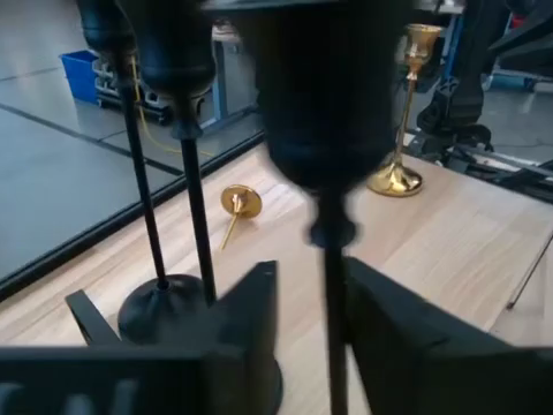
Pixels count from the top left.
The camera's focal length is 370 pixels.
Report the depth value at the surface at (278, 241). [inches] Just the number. 13.4
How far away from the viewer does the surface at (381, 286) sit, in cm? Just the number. 8.2
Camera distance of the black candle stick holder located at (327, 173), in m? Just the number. 0.076
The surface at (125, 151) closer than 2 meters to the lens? no
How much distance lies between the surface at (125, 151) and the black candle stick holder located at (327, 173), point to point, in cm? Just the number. 299.4
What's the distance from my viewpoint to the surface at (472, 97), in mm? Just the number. 641
